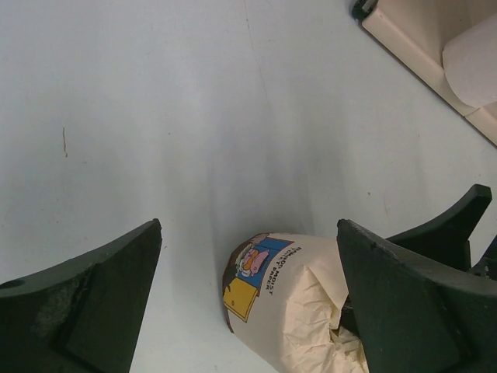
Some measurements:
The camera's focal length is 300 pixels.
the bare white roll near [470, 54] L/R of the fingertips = right
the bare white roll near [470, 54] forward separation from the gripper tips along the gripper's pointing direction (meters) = 0.313
